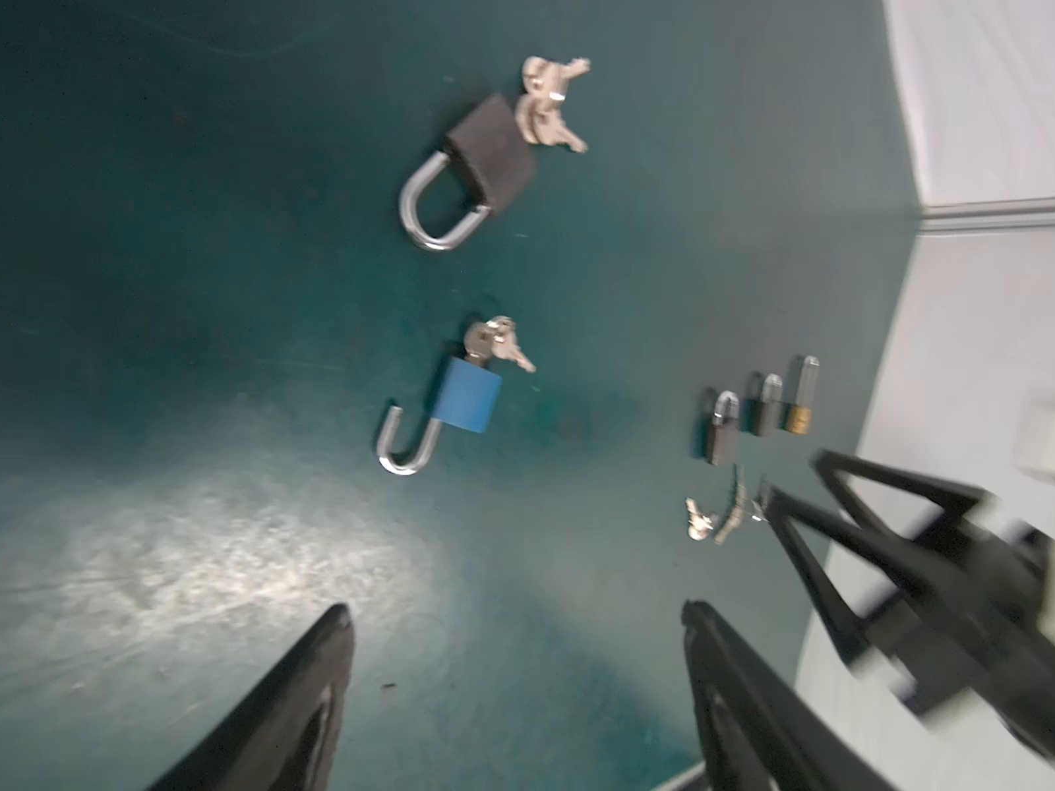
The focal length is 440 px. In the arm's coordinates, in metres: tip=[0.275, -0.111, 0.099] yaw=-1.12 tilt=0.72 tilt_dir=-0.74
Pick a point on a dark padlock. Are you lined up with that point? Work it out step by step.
Dark padlock: pixel (486, 152)
Spot straight below the gripper: (348, 479)
Error right in the picture ~ 0.056 m
Error up in the picture ~ 0.111 m
Picture right, in the arm's axes = (cos(yaw), sin(yaw)) = (cos(-1.12), sin(-1.12)) = (0.436, -0.900)
Picture up, in the arm's axes = (-sin(yaw), cos(yaw)) = (0.900, 0.436)
Move = error right * picture right + error up * picture up = 0.056 * (0.436, -0.900) + 0.111 * (0.900, 0.436) = (0.124, -0.002) m
Goal = tip + move = (0.275, -0.111) + (0.124, -0.002) = (0.399, -0.113) m
Distance to move = sqrt(0.124**2 + (-0.002)**2) = 0.124 m
Lined up (within 0.02 m)? 0.124 >= 0.02, so no
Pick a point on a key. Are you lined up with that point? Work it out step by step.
Key: pixel (504, 327)
Spot straight below the gripper: (348, 479)
Error right in the picture ~ 0.071 m
Error up in the picture ~ 0.048 m
Picture right, in the arm's axes = (cos(yaw), sin(yaw)) = (cos(-1.12), sin(-1.12)) = (0.436, -0.900)
Picture up, in the arm's axes = (-sin(yaw), cos(yaw)) = (0.900, 0.436)
Move = error right * picture right + error up * picture up = 0.071 * (0.436, -0.900) + 0.048 * (0.900, 0.436) = (0.074, -0.043) m
Goal = tip + move = (0.275, -0.111) + (0.074, -0.043) = (0.349, -0.154) m
Distance to move = sqrt(0.074**2 + (-0.043)**2) = 0.086 m
Lined up (within 0.02 m)? 0.086 >= 0.02, so no
